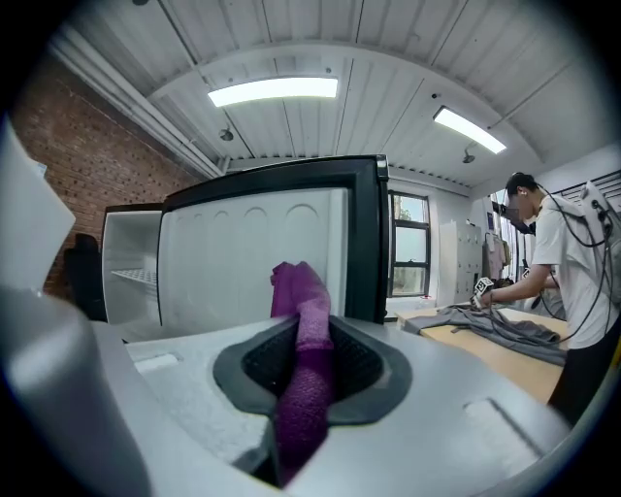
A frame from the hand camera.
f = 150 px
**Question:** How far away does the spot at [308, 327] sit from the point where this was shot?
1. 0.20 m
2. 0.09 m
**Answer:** 2. 0.09 m

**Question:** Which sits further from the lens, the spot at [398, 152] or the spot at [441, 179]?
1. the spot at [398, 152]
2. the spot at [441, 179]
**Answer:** 2. the spot at [441, 179]

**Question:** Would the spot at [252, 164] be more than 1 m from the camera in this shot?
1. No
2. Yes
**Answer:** 2. Yes

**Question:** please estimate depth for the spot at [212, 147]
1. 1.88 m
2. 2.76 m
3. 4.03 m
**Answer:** 1. 1.88 m

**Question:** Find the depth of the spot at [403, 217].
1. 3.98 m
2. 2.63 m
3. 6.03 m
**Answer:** 2. 2.63 m

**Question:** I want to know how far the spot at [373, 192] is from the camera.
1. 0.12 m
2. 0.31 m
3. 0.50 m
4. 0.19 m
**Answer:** 1. 0.12 m

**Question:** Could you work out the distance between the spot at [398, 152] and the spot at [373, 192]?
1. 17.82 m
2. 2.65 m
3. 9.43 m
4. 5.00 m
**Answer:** 2. 2.65 m

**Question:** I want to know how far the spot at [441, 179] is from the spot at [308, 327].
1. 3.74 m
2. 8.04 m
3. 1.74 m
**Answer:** 1. 3.74 m

